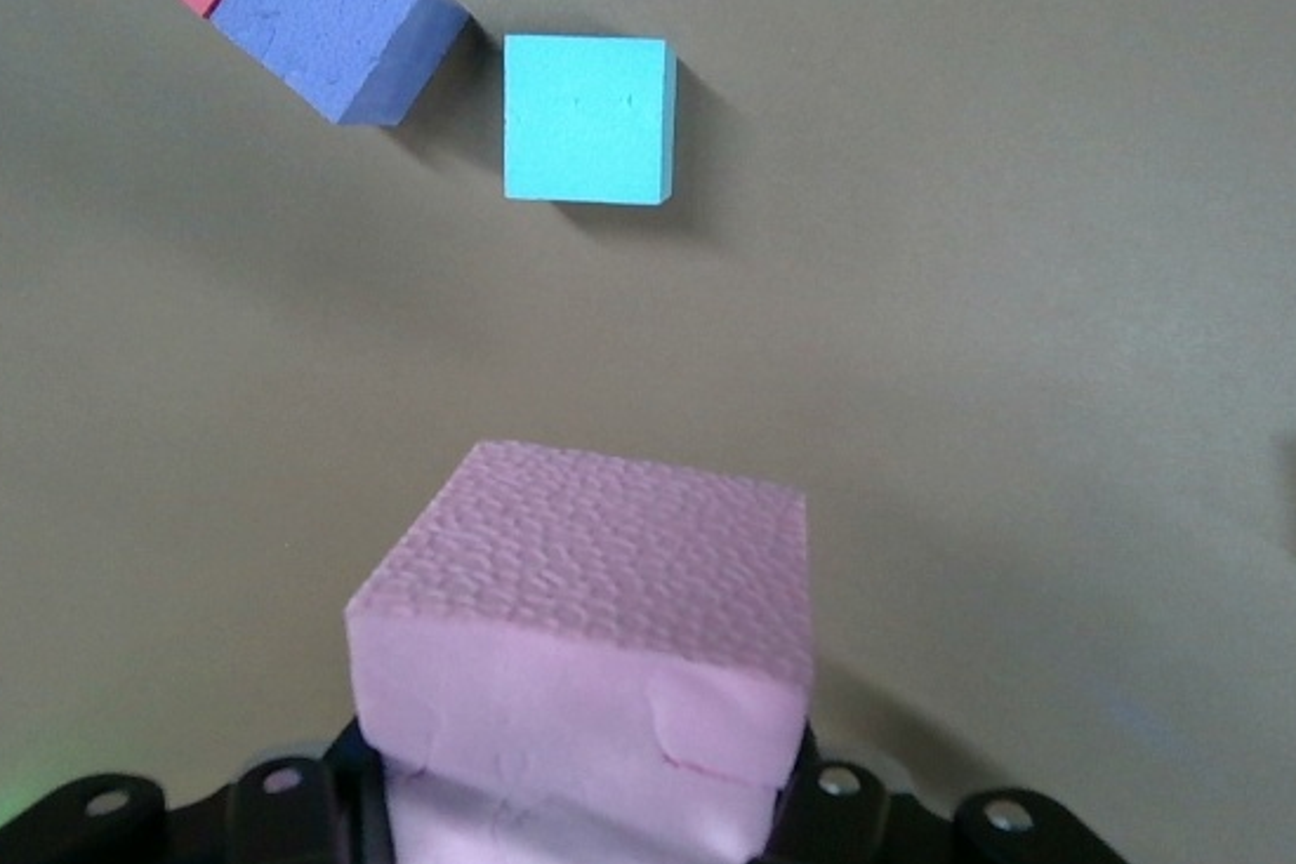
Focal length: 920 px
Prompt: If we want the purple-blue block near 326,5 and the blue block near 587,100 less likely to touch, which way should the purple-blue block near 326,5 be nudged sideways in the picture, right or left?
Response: left

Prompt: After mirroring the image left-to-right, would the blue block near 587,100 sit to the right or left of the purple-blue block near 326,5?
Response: left

